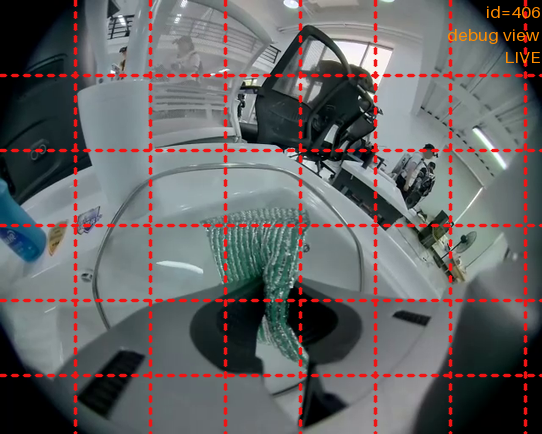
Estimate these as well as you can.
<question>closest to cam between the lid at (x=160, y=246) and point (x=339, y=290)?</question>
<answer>point (x=339, y=290)</answer>
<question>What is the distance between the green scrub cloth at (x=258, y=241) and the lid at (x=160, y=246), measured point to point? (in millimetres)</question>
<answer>114 millimeters</answer>
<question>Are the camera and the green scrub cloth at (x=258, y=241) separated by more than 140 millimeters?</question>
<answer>nope</answer>
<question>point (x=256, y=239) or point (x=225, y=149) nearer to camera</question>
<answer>point (x=256, y=239)</answer>
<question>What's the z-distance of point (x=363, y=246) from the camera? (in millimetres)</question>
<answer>149 millimeters</answer>
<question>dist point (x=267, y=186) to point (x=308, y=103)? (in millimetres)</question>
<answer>813 millimeters</answer>
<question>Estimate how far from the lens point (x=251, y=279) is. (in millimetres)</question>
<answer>95 millimeters</answer>
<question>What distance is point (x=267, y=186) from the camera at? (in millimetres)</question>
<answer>184 millimeters</answer>
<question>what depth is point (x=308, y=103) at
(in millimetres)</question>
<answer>620 millimeters</answer>
